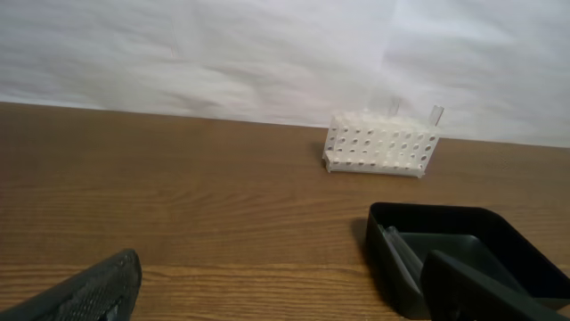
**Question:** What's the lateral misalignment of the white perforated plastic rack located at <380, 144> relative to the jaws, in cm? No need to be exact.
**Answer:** 16 centimetres to the right.

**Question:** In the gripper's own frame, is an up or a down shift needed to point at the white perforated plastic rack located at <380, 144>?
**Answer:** Down.

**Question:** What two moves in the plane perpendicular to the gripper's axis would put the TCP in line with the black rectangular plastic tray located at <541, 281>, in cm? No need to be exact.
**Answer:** 28 centimetres to the right, 18 centimetres down.

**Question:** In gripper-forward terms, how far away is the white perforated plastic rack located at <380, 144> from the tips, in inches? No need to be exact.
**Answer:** Around 15 inches.

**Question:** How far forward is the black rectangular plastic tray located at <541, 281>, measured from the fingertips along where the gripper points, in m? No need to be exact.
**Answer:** Around 0.16 metres.

